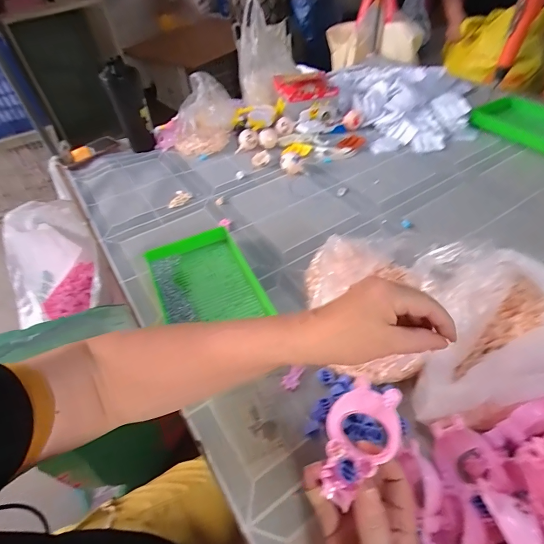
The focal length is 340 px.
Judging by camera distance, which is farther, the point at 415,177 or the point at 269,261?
the point at 415,177

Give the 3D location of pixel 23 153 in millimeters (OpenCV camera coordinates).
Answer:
(-1361, -650, 1876)

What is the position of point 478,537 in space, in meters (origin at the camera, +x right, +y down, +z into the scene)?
(0.175, 0.225, 0.290)

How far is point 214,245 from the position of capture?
62.2cm

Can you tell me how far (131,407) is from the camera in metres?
0.312

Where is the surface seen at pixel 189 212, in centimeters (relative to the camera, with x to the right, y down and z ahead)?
(-17.7, -12.8, 73.1)

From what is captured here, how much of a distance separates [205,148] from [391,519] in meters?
0.853

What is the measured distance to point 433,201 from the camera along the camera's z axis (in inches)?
27.14

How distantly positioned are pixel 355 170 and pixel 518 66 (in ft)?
2.963

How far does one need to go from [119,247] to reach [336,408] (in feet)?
1.757

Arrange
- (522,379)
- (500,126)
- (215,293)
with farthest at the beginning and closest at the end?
1. (500,126)
2. (215,293)
3. (522,379)

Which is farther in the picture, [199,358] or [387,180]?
[387,180]

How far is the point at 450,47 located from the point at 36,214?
1523 mm

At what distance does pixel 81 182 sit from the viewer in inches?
32.92

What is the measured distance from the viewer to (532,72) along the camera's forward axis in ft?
3.874

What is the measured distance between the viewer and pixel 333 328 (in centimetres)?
28.8

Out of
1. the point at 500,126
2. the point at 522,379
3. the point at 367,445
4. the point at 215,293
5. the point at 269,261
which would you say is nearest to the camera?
the point at 367,445

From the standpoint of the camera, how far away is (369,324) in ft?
0.933

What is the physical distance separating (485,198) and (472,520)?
0.585 meters

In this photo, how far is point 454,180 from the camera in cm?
73.5

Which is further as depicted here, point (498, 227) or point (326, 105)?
point (326, 105)

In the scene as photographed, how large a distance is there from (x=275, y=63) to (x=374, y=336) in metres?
0.955

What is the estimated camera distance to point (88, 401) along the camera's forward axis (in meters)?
0.293
